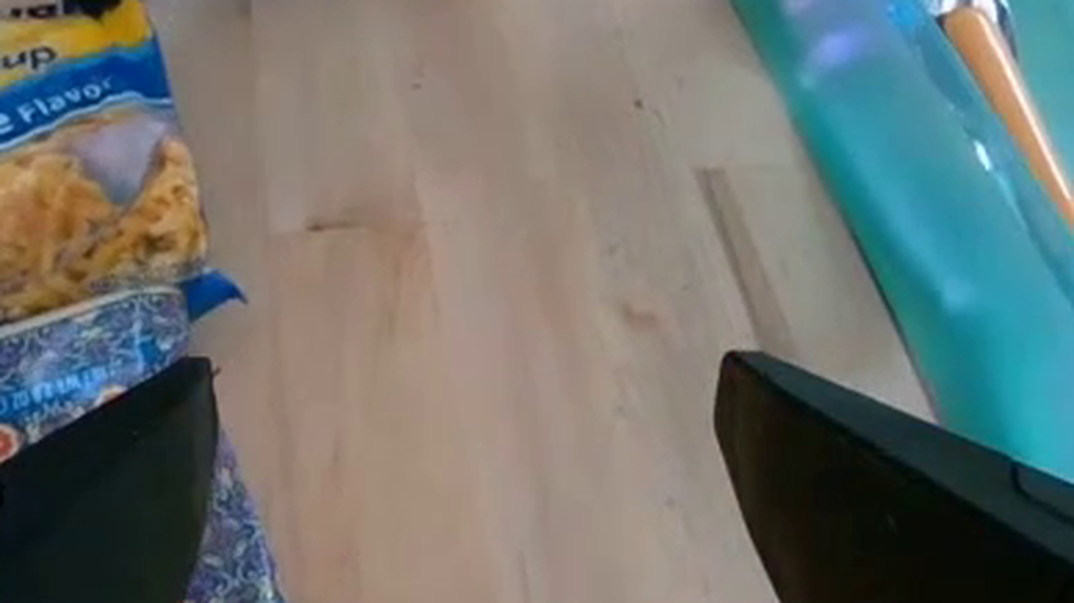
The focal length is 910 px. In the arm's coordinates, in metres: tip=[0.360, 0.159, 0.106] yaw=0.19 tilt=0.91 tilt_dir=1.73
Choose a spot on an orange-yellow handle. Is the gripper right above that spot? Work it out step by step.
Orange-yellow handle: pixel (992, 59)
Spot straight below the gripper: (431, 593)
Error right in the picture ≈ 0.185 m
Error up in the picture ≈ 0.167 m
Picture right, in the arm's axes = (cos(yaw), sin(yaw)) = (cos(0.19), sin(0.19)) = (0.982, 0.189)
Picture up, in the arm's axes = (-sin(yaw), cos(yaw)) = (-0.189, 0.982)
Move = error right · picture right + error up · picture up = 0.185 · (0.982, 0.189) + 0.167 · (-0.189, 0.982) = (0.150, 0.199) m
Goal = tip + move = (0.360, 0.159) + (0.150, 0.199) = (0.510, 0.358) m
Length of the move = √(0.150² + 0.199²) = 0.249 m
Lined up (within 0.02 m)? 0.249 ≥ 0.02, so no
